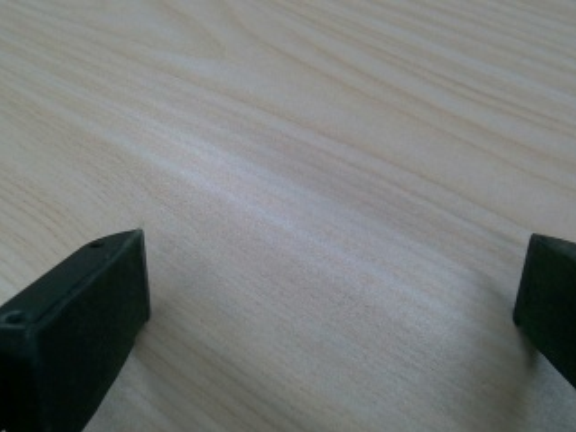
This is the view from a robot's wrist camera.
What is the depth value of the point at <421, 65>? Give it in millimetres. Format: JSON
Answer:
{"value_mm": 138}
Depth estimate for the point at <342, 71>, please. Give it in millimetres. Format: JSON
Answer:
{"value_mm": 137}
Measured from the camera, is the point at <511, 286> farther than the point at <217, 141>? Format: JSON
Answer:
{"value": false}
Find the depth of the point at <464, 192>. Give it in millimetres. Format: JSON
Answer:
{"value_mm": 114}
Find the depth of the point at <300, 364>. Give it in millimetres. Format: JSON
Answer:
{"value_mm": 93}
